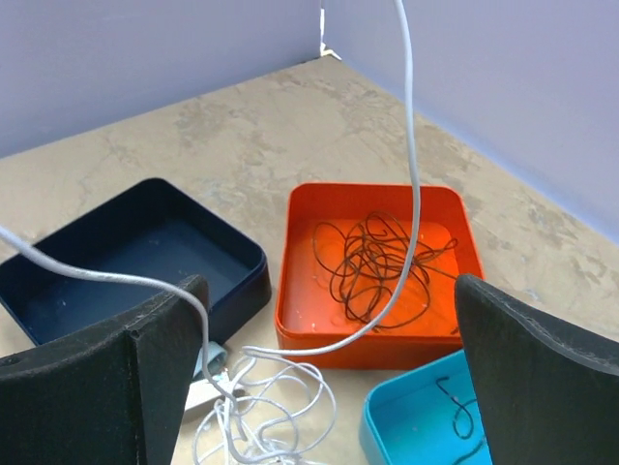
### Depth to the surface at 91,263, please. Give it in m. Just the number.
0.459

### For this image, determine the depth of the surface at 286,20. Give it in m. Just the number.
0.760

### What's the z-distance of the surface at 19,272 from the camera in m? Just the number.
0.405

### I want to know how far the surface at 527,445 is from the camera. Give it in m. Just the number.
0.089

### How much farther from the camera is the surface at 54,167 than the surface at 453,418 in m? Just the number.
0.237

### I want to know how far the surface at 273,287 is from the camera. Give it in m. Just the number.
0.436

